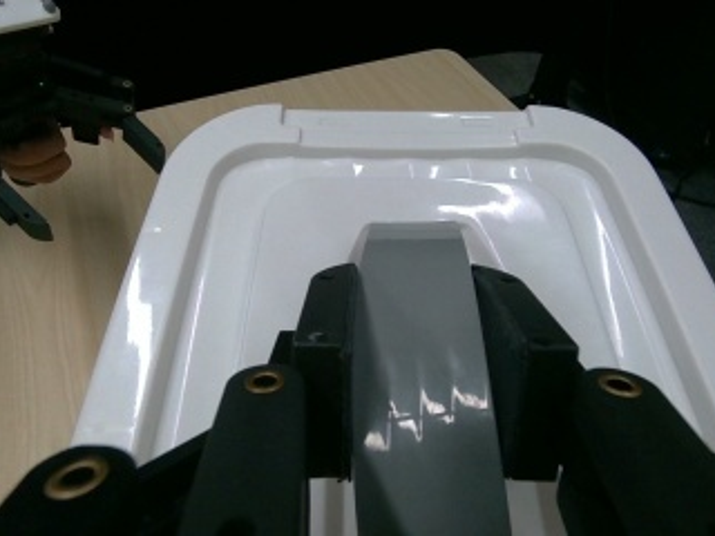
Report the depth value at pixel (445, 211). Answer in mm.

About 161 mm.

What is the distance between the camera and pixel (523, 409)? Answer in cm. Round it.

It's 7 cm away.

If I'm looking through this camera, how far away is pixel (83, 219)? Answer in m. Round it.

The camera is 0.45 m from pixel (83, 219).

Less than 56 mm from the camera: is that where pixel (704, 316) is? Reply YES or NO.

NO

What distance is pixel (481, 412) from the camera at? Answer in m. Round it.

Pixel (481, 412) sits about 0.07 m away.

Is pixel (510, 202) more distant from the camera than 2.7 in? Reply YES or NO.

YES

